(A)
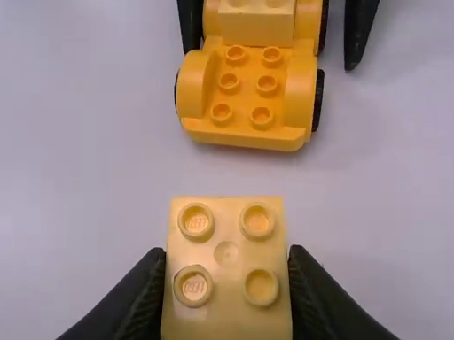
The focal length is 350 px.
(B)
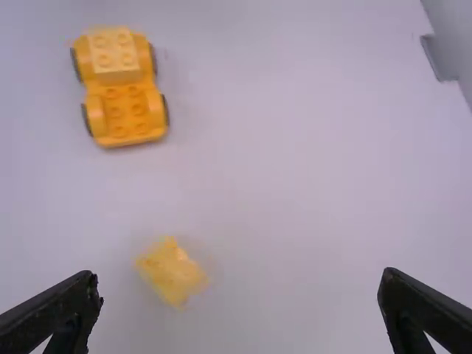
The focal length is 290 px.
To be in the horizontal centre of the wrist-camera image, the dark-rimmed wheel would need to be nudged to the right.
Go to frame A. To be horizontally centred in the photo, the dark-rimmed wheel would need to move left.
